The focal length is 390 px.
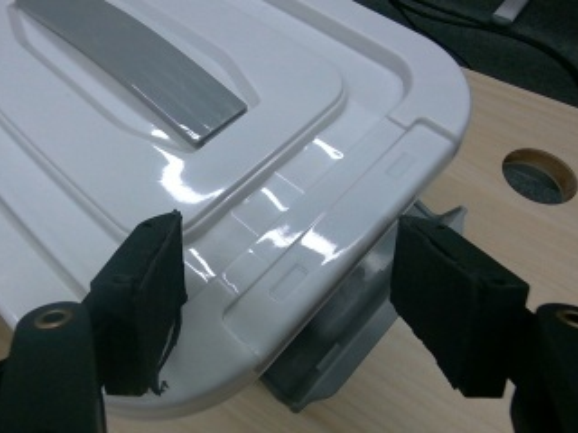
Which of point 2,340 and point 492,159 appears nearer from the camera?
point 2,340

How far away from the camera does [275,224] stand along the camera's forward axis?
129 millimetres

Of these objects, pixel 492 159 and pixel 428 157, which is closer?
pixel 428 157

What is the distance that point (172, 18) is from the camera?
19.3 centimetres

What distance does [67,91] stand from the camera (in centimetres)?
17.6

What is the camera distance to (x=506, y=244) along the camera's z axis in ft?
0.87

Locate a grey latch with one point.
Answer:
(342,332)

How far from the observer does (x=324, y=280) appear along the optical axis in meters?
0.11

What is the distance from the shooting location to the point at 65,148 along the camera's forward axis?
0.16 meters

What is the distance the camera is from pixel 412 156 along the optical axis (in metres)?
0.15

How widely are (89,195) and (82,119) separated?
45 mm

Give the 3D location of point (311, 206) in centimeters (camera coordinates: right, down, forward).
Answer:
(0.7, -0.3, 13.3)

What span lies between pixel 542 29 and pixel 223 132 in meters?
1.67

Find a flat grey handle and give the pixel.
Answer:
(134,69)

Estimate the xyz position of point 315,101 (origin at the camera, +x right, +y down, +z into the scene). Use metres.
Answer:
(0.011, -0.049, 0.171)

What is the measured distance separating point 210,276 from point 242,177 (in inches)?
1.78

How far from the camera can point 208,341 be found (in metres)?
0.10

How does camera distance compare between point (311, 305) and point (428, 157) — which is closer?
point (311, 305)

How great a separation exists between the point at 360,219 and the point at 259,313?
46 mm
